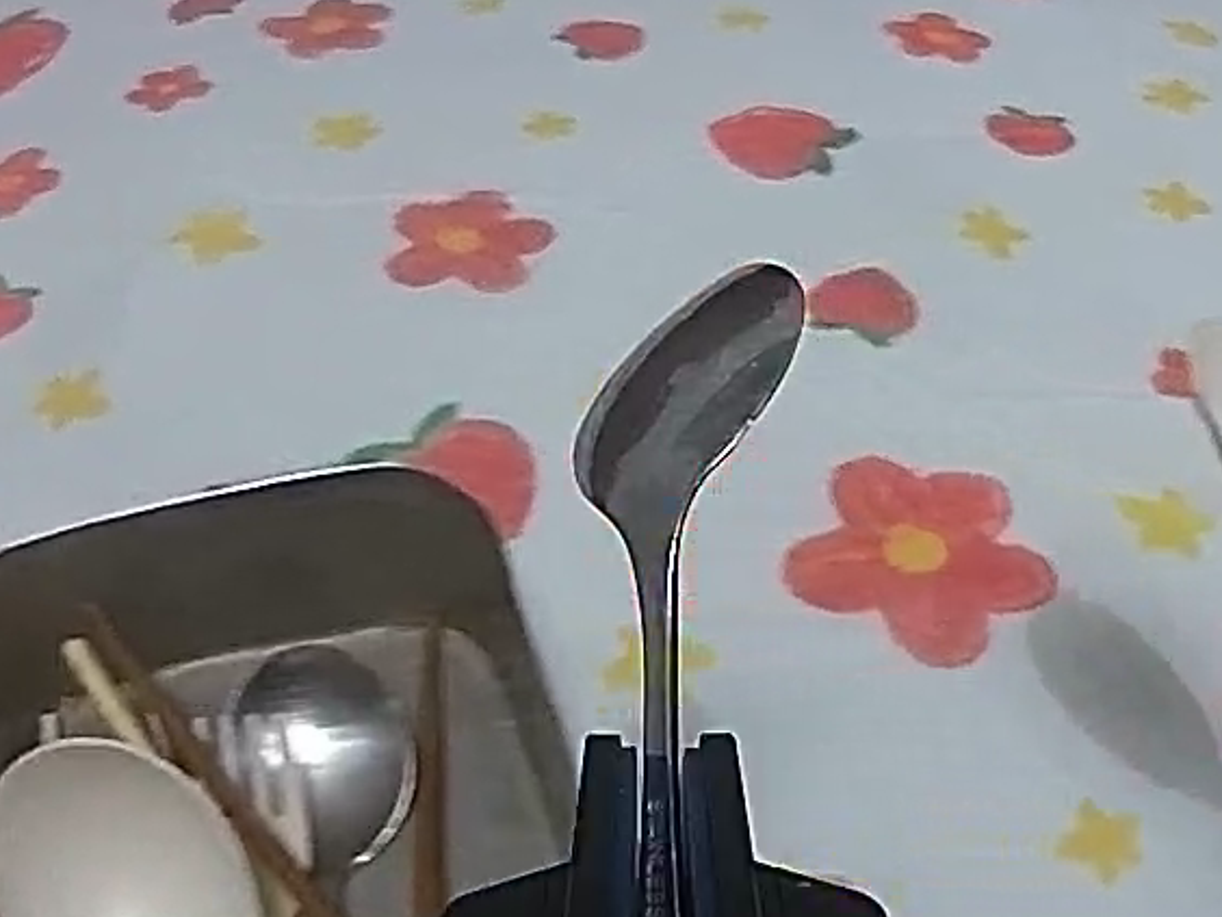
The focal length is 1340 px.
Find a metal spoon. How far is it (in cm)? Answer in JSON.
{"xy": [308, 707], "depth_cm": 27.5}
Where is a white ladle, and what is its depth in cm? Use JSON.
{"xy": [115, 863], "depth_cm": 23.4}
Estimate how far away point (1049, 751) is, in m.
0.302
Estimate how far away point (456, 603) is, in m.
0.309
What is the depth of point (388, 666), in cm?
30.8
